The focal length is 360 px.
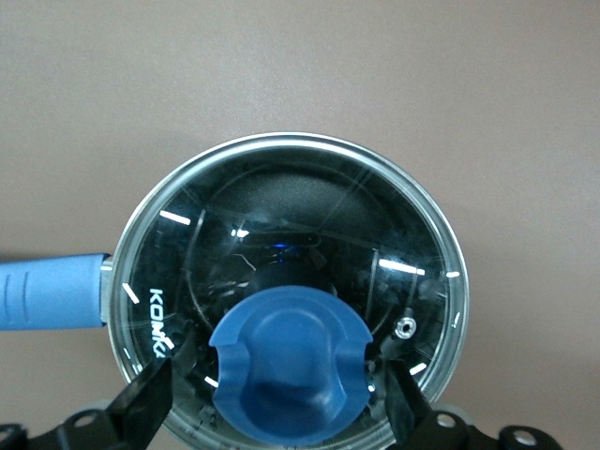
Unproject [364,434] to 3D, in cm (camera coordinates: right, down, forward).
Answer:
(3.2, 10.8, 18.9)

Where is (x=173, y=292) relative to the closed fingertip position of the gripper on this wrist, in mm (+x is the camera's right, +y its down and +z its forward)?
(-54, -30, 18)

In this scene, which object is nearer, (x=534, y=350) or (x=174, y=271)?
(x=174, y=271)

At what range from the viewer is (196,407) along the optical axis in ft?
0.602

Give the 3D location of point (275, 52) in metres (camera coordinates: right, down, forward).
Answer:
(-0.018, -0.114, 0.234)

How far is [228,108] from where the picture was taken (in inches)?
9.37

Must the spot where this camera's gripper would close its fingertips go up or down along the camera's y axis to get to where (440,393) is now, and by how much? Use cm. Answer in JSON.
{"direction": "down", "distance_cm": 2.0}

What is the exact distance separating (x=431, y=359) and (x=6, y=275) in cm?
20.8

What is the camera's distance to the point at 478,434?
10.4 cm

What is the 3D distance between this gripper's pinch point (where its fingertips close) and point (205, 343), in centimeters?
4.4

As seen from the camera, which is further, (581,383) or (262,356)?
(581,383)

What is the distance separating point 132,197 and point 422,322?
0.198m

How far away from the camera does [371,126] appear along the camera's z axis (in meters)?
0.243

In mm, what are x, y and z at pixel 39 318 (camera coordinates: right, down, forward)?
(-126, 43, 172)

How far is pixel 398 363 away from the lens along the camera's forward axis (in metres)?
0.141

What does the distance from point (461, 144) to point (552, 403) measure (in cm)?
21.3

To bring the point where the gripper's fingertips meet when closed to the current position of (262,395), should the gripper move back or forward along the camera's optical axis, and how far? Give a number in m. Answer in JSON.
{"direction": "back", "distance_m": 0.033}

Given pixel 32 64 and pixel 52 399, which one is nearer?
pixel 32 64

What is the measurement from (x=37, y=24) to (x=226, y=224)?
0.603 feet

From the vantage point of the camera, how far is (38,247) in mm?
247

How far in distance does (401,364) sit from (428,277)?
0.184ft

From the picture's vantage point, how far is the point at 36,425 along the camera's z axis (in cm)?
26.8

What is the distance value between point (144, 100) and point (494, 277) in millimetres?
271

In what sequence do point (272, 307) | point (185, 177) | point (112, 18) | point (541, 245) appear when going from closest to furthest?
point (272, 307) → point (185, 177) → point (112, 18) → point (541, 245)

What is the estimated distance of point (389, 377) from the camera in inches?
5.50

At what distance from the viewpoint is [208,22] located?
0.230 m

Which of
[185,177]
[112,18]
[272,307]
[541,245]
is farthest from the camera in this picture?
[541,245]
